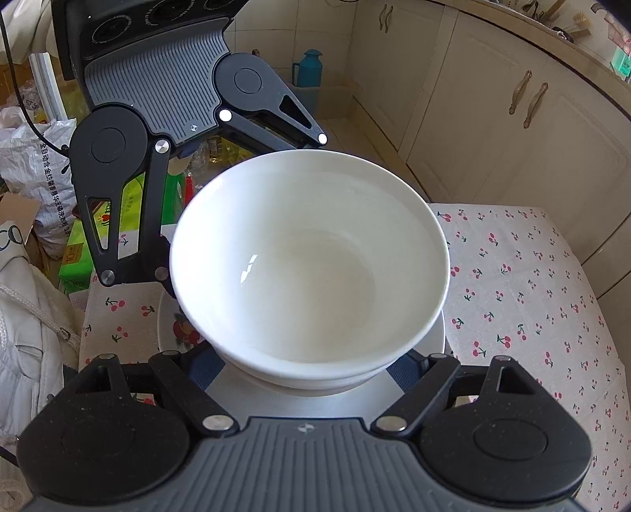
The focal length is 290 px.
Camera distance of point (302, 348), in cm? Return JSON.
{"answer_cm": 12.0}
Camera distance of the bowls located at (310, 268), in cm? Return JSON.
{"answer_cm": 14.1}
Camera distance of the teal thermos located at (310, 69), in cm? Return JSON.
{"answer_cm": 120.6}
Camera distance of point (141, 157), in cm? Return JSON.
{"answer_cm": 11.5}
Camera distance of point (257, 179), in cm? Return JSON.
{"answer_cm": 13.0}
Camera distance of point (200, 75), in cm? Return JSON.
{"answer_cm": 12.2}
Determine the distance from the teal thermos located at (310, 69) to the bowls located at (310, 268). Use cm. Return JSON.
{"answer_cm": 145.4}
